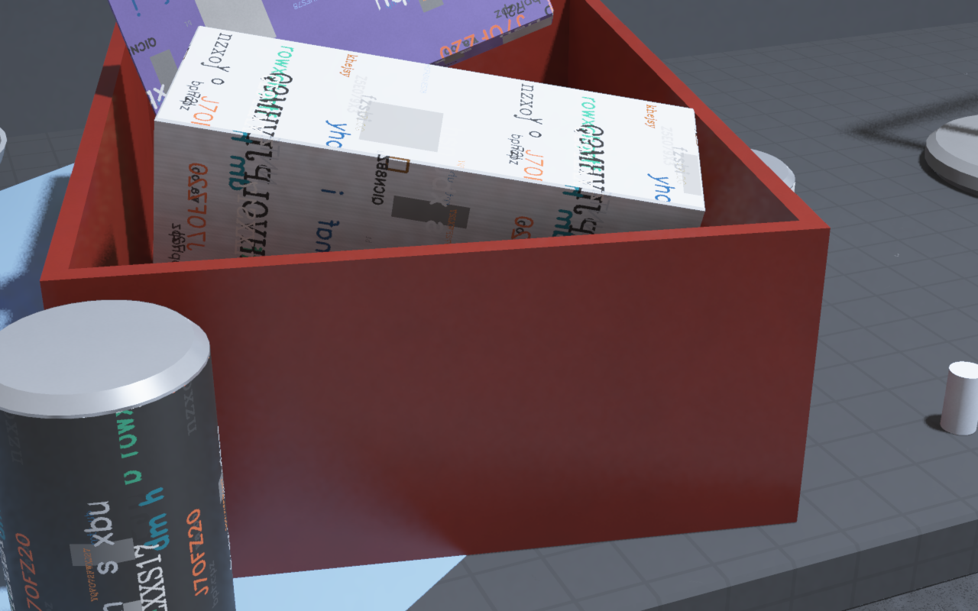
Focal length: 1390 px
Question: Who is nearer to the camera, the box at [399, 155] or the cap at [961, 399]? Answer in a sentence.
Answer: That's the box.

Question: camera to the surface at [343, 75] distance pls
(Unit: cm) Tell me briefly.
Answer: Depth: 51.3cm.

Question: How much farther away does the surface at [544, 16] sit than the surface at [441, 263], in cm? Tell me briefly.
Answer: 13.4cm more distance.

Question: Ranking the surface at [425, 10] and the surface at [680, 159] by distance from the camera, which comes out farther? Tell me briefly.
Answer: The surface at [425, 10], by depth.

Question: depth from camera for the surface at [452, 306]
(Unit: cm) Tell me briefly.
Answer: Around 46.3cm.

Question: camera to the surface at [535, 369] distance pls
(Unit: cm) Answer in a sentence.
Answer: I'd estimate 47.9cm.

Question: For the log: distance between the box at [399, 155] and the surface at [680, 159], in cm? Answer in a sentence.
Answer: The distance is about 10.3cm.

